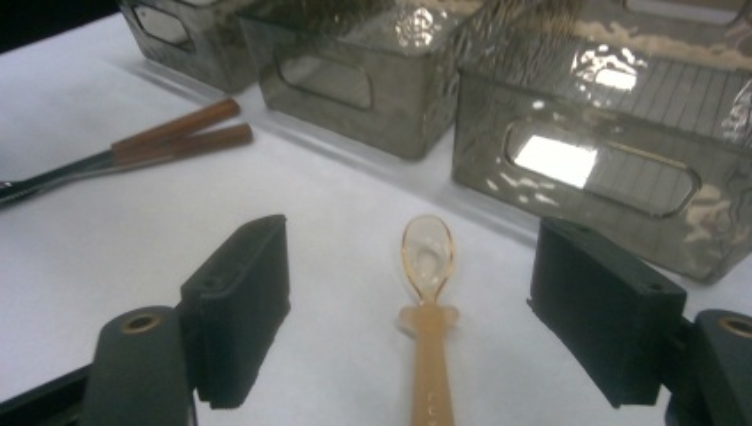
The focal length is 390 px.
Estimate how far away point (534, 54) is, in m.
0.30
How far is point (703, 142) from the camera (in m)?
0.15
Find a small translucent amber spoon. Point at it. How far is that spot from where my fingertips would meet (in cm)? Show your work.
Where the fingertips would meet: pixel (405, 243), depth ~ 11.2 cm
Small translucent amber spoon: pixel (426, 311), depth ~ 18.1 cm
Ahead = object depth - fingertip depth = 18.1 - 11.2 = 6.9 cm
Right of the fingertips ~ 1.6 cm
Down from the fingertips ~ 3.7 cm
Straight-line distance = sqrt(ahead**2 + right**2 + down**2) = sqrt(6.9**2 + 1.6**2 + 3.7**2) = 8.0 cm
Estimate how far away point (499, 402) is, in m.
0.16
